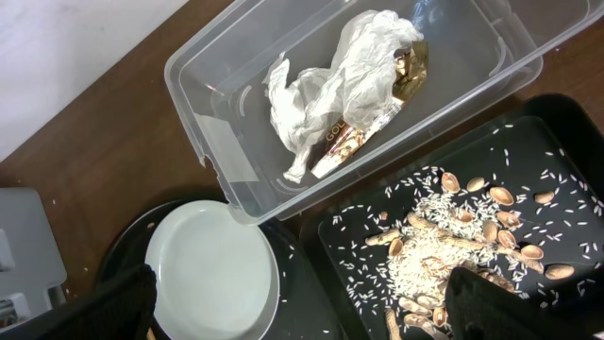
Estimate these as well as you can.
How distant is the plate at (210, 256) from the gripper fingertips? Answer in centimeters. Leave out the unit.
31.9

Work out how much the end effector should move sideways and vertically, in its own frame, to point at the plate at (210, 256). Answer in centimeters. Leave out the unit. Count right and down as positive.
(-11.3, 18.8)

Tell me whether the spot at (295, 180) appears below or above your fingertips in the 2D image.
above

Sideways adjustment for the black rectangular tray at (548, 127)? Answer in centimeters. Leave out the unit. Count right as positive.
23.3

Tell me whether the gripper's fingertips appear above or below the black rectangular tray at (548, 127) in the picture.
below

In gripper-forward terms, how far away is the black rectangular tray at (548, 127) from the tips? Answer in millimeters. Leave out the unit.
205

